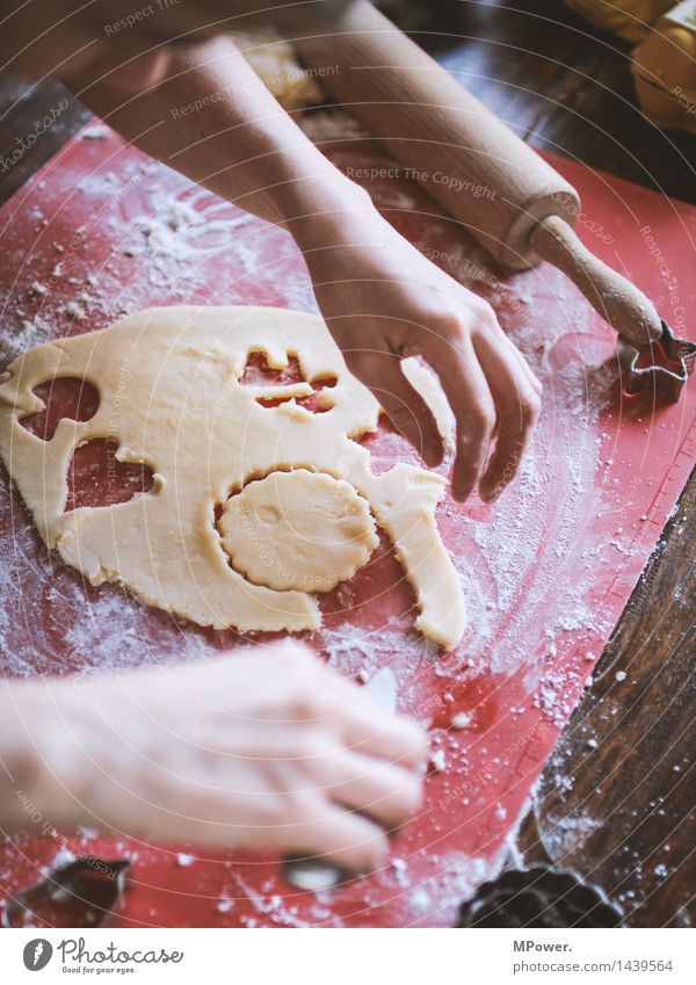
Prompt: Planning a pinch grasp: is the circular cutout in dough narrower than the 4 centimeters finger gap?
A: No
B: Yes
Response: A: No

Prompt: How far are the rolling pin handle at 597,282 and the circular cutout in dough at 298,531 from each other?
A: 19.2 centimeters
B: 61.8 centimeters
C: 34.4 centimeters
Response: A: 19.2 centimeters

